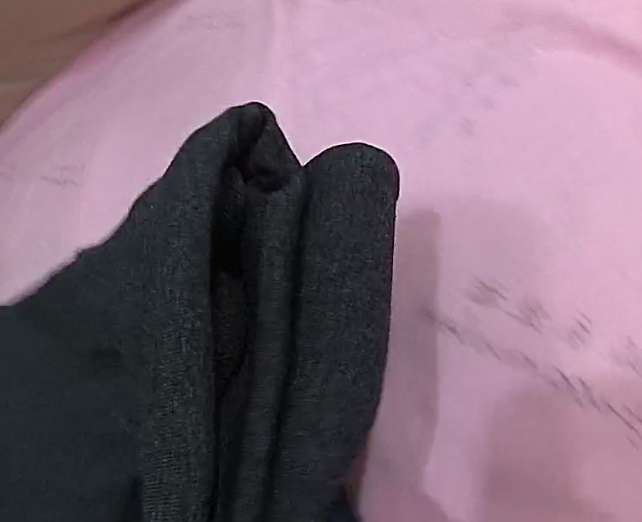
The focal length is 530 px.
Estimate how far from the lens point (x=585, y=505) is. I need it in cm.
10.7
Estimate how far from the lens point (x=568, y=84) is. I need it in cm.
19.1
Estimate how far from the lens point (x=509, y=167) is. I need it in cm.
18.4
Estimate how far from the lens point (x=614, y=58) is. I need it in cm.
18.5
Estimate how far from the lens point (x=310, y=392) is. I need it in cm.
11.4
